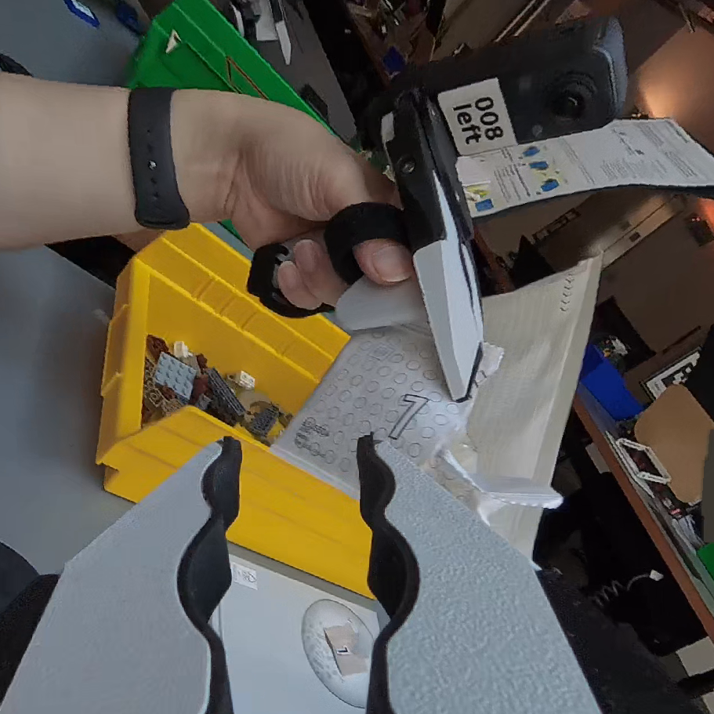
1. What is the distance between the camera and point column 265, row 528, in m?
~0.429 meters
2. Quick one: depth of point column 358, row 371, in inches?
~10.9 inches
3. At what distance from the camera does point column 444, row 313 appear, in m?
~0.269 meters
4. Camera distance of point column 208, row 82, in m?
~0.576 meters
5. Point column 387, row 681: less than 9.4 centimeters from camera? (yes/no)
yes
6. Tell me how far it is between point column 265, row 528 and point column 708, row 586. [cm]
~178.4 centimeters
